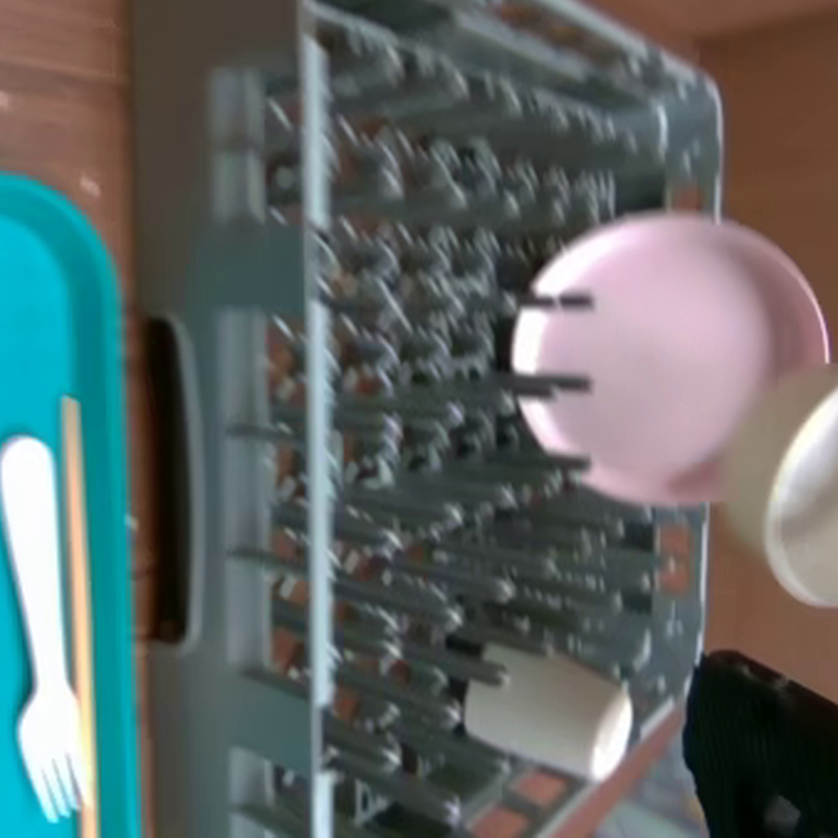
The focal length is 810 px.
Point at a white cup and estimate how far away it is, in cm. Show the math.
Position in the image: (554, 718)
Edge pixels: (470, 683), (629, 736)
Size in pixels = √((629 − 470)² + (736 − 683)²) = 168 px
True size ≈ 9.8 cm
Distance = focal length × true size / size in pixels = 810 × 9.8 / 168 = 47.3 cm
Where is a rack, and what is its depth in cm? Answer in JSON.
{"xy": [406, 117], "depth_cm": 43.5}
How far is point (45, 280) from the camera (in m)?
0.33
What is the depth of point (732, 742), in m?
0.09
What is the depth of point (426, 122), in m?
0.45
